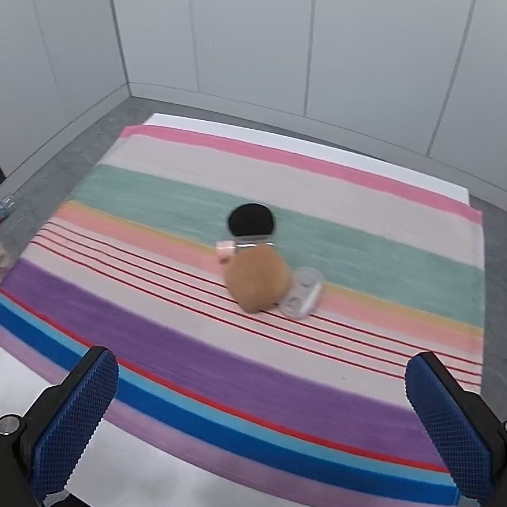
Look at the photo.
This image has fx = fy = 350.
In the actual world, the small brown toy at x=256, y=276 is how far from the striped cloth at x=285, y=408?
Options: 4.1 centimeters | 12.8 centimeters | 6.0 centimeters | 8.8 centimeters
12.8 centimeters
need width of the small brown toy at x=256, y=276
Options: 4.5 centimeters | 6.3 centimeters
6.3 centimeters
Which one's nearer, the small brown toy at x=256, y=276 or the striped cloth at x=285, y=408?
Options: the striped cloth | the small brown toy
the striped cloth
